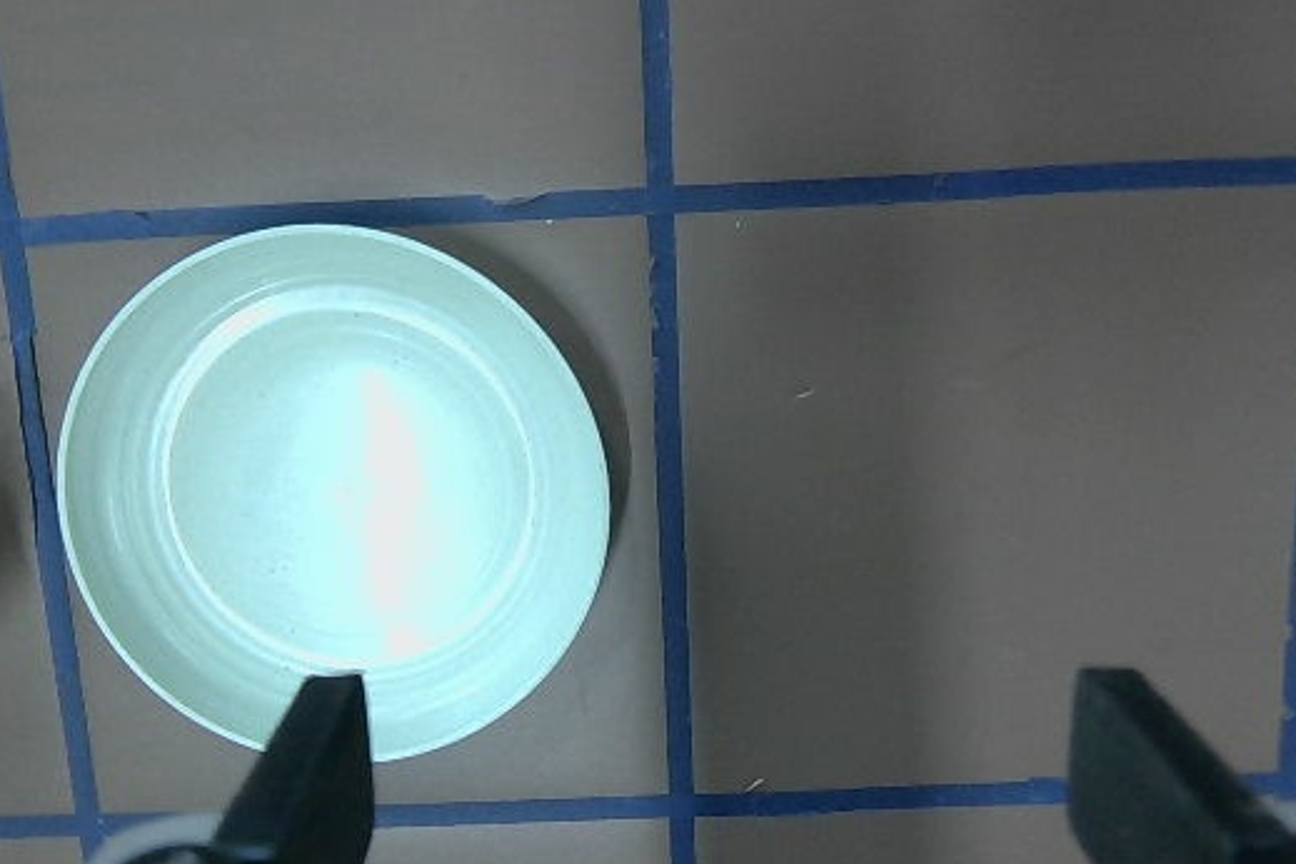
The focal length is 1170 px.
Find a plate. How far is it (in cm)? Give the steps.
Pixel: (333, 465)
Edge pixels: (58, 459), (609, 521)
Span in pixels = √((609 - 58)² + (521 - 459)²) = 554 px
Real span ≈ 19.9 cm
Depth = focal length × real span / span in pixels = 1170 × 19.9 / 554 = 42.0 cm
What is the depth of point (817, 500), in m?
0.441
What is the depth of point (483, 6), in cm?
41.0
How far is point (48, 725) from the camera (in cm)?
46.3
